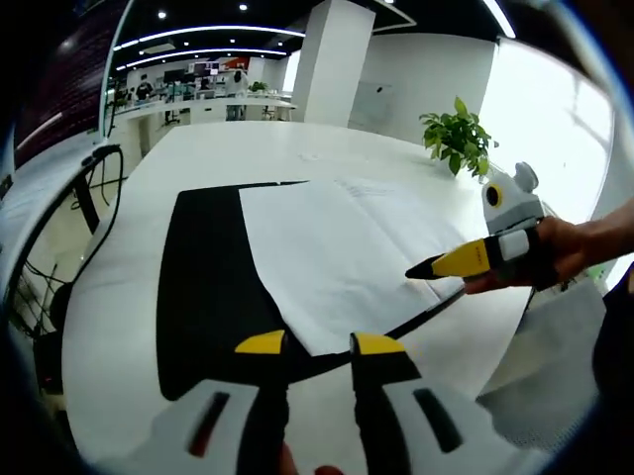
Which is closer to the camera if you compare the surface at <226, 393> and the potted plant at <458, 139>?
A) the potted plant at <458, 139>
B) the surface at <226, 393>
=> B) the surface at <226, 393>
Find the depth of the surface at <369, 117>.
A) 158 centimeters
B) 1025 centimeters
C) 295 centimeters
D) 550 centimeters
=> C) 295 centimeters
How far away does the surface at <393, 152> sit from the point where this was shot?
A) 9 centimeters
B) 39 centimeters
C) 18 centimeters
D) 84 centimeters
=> D) 84 centimeters
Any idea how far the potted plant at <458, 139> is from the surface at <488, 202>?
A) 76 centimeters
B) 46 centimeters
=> A) 76 centimeters
